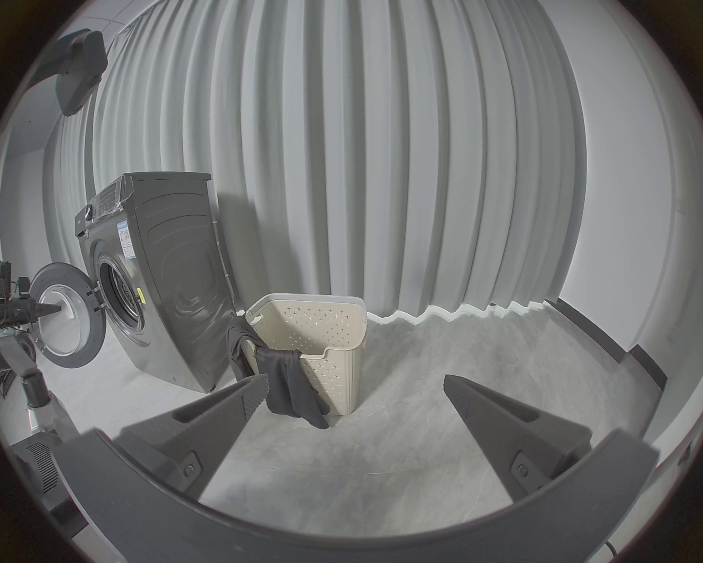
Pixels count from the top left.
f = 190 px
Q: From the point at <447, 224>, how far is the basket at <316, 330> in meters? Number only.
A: 0.839
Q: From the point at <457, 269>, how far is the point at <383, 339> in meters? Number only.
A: 0.568
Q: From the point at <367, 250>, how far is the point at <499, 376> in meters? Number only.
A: 0.889
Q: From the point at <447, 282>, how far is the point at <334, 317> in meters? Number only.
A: 0.726
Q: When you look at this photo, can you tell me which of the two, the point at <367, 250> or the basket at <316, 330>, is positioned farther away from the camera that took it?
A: point at <367, 250>
